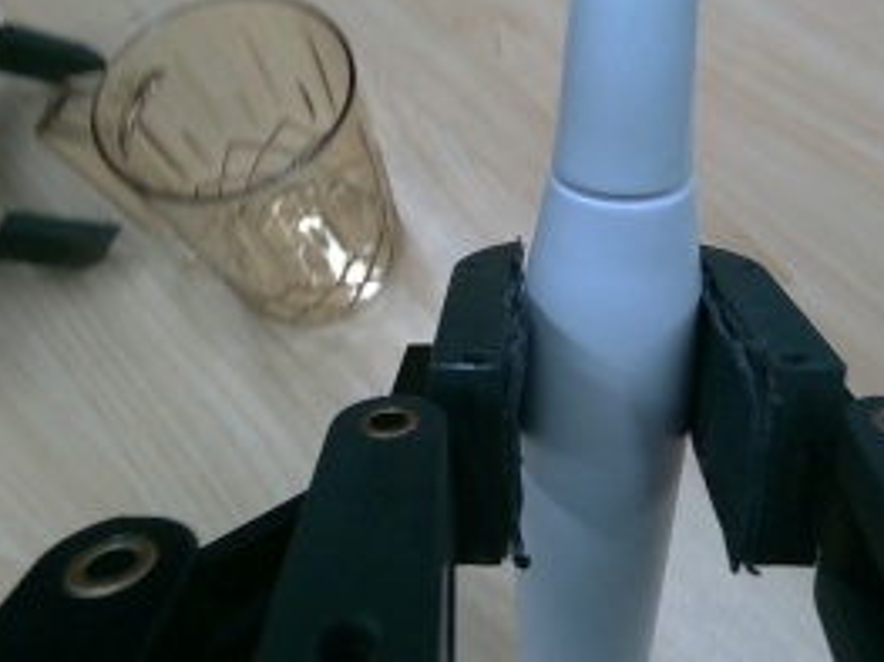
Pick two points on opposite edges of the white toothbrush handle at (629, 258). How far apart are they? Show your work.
Actual span ≈ 2.0 cm
Edge pixels: (529, 256), (697, 260)
Span in pixels = √((697 − 529)² + (260 − 256)²) = 168 px
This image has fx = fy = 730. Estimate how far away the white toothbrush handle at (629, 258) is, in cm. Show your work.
Depth = focal length × actual span / span in pixels = 730 × 2.0 / 168 = 8.7 cm
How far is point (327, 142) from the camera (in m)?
0.202
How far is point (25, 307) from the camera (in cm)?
29.0
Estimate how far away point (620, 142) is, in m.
0.079
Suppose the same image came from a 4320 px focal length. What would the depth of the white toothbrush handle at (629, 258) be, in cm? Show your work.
Depth = focal length × actual span / span in pixels = 4320 × 2.0 / 168 = 51.4 cm
